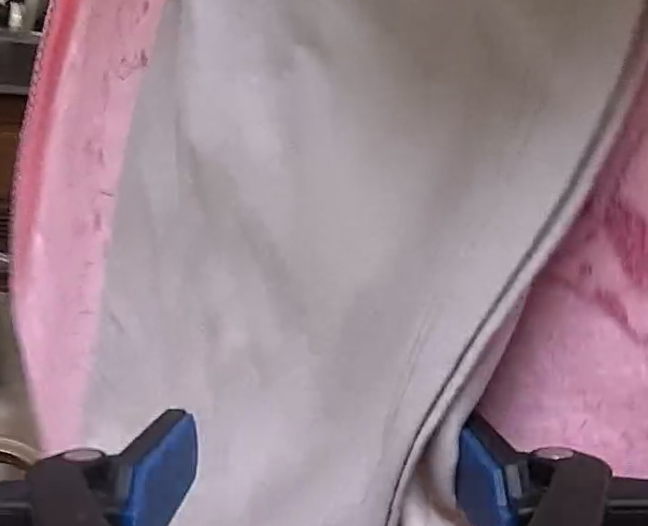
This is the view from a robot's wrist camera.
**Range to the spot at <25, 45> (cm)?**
214.4 cm or so.

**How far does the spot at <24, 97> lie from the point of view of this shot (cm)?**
Roughly 226.8 cm from the viewpoint.

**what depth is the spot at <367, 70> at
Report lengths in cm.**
The depth is 18.5 cm.

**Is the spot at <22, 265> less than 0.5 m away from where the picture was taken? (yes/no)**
No

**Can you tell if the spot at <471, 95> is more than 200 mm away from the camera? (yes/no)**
No

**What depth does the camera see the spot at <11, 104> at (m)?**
Maybe 2.223 m.

